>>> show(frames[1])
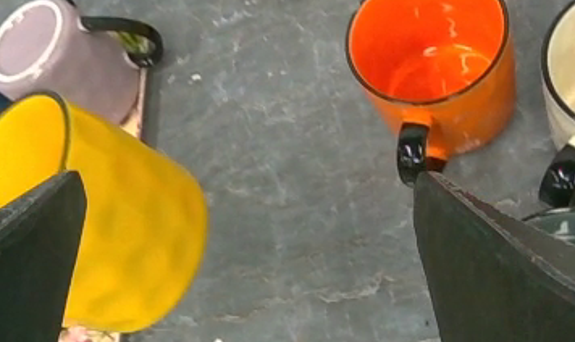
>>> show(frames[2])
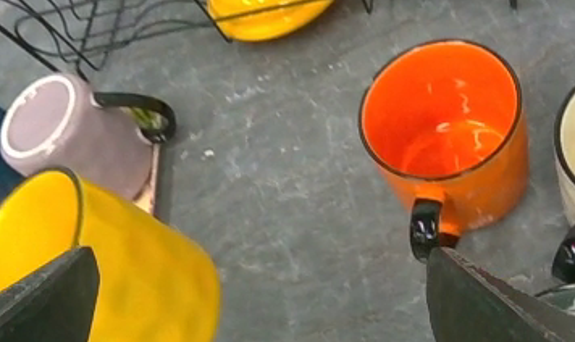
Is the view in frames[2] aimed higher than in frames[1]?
yes
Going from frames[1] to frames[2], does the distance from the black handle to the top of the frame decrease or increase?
increase
